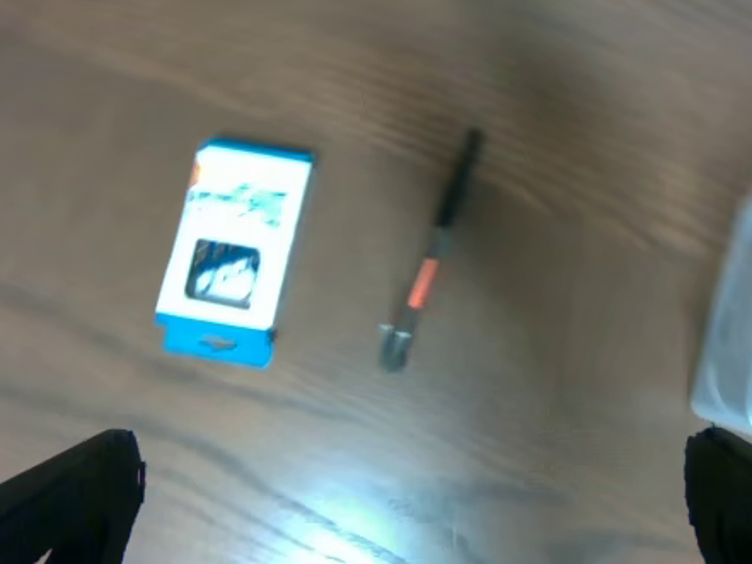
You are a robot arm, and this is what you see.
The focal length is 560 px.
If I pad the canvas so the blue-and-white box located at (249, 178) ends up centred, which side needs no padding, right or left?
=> right
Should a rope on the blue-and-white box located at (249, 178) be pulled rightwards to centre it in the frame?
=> yes
